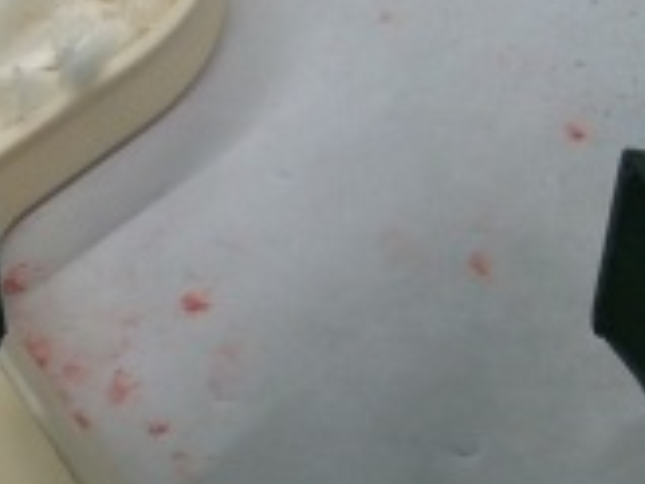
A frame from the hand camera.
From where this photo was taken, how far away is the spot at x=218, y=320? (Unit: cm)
about 13.6 centimeters
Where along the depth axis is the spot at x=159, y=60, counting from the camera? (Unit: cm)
about 14.5 centimeters
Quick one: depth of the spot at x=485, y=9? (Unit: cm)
about 16.1 centimeters
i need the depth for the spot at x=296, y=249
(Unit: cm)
about 14.1 centimeters
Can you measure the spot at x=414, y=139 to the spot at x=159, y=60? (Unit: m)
about 0.046 meters
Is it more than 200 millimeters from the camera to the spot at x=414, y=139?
no
